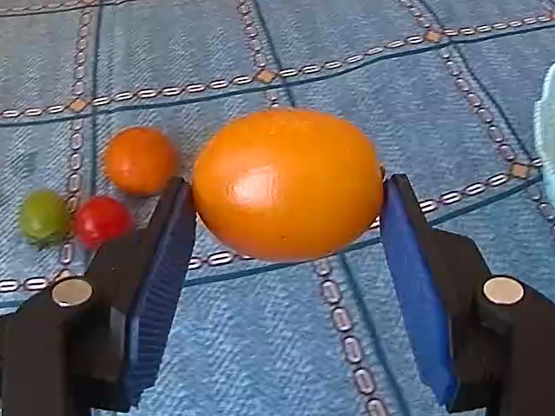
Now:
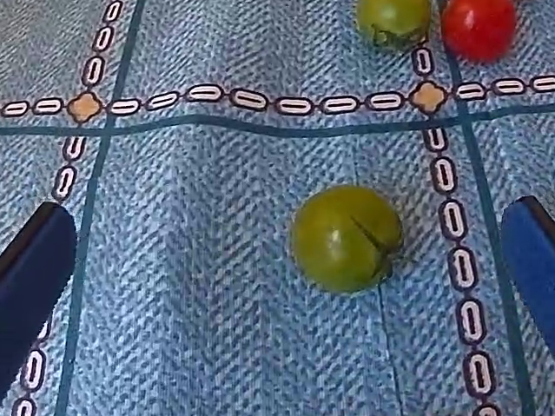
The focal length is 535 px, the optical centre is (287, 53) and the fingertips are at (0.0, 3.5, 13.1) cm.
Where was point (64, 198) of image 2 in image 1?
out of view
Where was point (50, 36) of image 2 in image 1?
out of view
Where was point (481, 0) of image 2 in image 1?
[102, 208]
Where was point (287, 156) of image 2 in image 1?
out of view
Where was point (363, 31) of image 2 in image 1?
[22, 234]
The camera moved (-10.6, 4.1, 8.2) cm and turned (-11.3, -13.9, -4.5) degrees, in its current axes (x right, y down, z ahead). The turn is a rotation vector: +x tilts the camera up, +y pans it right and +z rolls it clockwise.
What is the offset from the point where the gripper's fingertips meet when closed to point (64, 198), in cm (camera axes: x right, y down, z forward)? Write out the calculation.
Match in image 1: out of view, so can't triangulate
Depth by eye: about 16.3 cm
Right of the camera: about -7.4 cm
Down from the camera: about 4.8 cm
From the fingertips = (right, down, depth) - fingertips = (-7.4, 4.8, 16.3) - (0.0, 3.5, 13.1) = (-7.4, 1.3, 3.2) cm
Between the fingers? no
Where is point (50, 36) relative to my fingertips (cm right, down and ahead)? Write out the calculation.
Match in image 1: out of view, so can't triangulate
Depth by eye: about 21.8 cm
Right of the camera: about -10.3 cm
Down from the camera: about -0.8 cm
From the fingertips = (right, down, depth) - fingertips = (-10.3, -0.8, 21.8) - (0.0, 3.5, 13.1) = (-10.3, -4.3, 8.7) cm
Between the fingers? no
